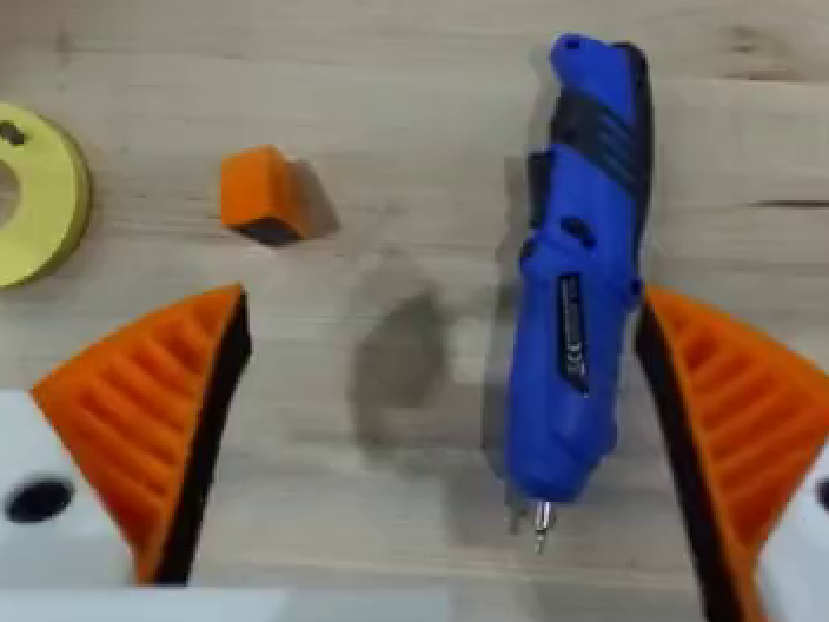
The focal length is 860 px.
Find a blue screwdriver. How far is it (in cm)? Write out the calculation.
Location: (589, 170)
Edge pixels: (561, 502), (600, 44)
Size in the image = √((600 - 561)² + (502 - 44)²) = 460 px
Physical size ≈ 20.4 cm
Distance from the camera = focal length · physical size / size in the image = 860 · 20.4 / 460 = 38.1 cm
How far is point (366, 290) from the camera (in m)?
0.419
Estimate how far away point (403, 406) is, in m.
0.415
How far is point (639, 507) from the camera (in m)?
0.410
